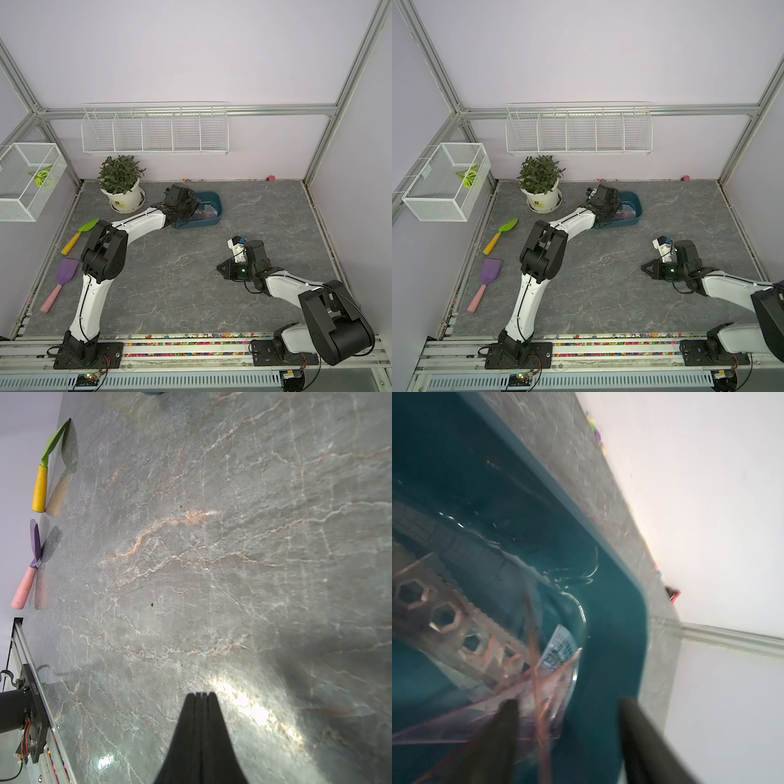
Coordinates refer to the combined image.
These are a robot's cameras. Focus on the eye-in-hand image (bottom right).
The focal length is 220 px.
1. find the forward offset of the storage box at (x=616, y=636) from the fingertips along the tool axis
0.094m
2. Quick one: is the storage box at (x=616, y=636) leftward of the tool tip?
no
